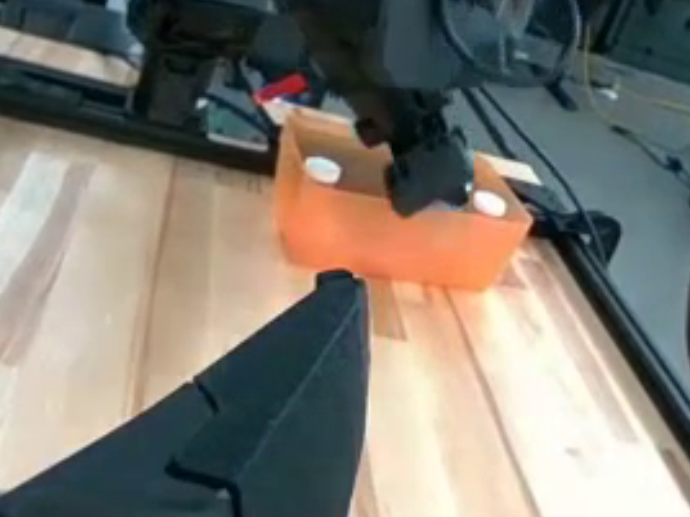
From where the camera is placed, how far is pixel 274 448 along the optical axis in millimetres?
72

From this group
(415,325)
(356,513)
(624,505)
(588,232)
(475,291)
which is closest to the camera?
(356,513)

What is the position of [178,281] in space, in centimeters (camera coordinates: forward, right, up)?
(54.9, -10.0, -1.3)

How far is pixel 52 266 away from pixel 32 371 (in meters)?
0.094

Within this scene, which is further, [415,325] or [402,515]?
[415,325]

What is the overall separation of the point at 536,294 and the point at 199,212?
270mm

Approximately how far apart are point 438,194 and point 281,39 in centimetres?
24.5

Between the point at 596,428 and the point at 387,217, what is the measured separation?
0.201 m

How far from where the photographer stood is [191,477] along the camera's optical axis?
64 millimetres

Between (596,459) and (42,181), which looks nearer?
(596,459)

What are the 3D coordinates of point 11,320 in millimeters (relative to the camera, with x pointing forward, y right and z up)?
(476, -171, -31)

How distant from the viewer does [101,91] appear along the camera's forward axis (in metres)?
0.709

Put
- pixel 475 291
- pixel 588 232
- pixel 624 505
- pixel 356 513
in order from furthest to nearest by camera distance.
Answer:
pixel 588 232 > pixel 475 291 > pixel 624 505 > pixel 356 513

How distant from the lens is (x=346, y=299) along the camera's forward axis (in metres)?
0.099

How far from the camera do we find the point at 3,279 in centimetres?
50.3

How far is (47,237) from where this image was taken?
0.550 meters

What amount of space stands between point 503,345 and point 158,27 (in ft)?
1.140

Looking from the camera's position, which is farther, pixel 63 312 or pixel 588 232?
pixel 588 232

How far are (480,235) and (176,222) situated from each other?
8.49 inches

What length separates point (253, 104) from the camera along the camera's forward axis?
0.751 m

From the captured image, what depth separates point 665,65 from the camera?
497.4 centimetres

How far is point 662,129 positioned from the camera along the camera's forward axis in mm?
4525

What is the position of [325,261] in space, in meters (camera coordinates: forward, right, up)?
(0.615, -0.011, -0.001)
